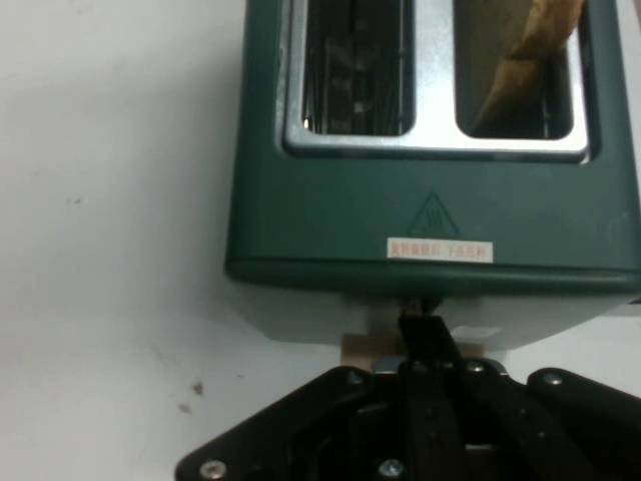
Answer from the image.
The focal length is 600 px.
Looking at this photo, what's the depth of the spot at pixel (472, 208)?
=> 18.0cm.
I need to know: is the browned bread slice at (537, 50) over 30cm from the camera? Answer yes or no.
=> No.
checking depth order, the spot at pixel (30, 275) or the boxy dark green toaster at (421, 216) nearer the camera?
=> The boxy dark green toaster at (421, 216).
